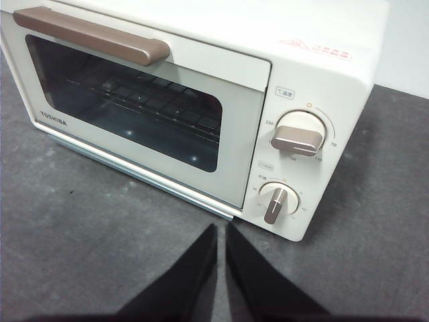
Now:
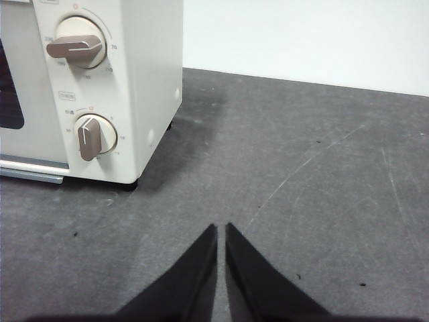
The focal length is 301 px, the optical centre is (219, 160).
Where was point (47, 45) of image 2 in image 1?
[273, 139]
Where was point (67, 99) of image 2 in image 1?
[264, 168]
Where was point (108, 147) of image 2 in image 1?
[287, 212]
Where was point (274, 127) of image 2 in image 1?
out of view
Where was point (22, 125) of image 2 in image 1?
[214, 170]
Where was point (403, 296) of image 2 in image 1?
out of view
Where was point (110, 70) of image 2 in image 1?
[320, 160]
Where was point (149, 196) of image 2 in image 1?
[302, 247]
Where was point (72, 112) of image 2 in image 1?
[264, 178]
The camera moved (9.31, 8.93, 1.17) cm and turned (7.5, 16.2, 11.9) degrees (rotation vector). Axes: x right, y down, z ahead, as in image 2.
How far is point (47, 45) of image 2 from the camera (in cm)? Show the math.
In image 1: (273, 139)
Lens distortion: small
Corrected for the turn = (273, 139) rotated by (-7.5, -16.2, -11.9) degrees = (186, 177)
Parallax in x = 186 - 47 = 139 px
Pixels from centre = 186 - 219 = -33 px
Depth = (focal length * move right - pixels from centre * move ahead) / parallax = (301 * 9.31 - (-33) * 1.17) / 139 = (2802.31 - (-38.61)) / 139 = 2840.92 / 139 = 20.4 cm
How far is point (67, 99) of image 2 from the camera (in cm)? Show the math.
In image 1: (264, 168)
Lens distortion: small
Corrected for the turn = (264, 168) rotated by (-7.5, -16.2, -11.9) degrees = (184, 207)
Parallax in x = 184 - 67 = 117 px
Pixels from centre = 184 - 219 = -35 px
Depth = (focal length * move right - pixels from centre * move ahead) / parallax = (301 * 9.31 - (-35) * 1.17) / 117 = (2802.31 - (-40.95)) / 117 = 2843.26 / 117 = 24.3 cm
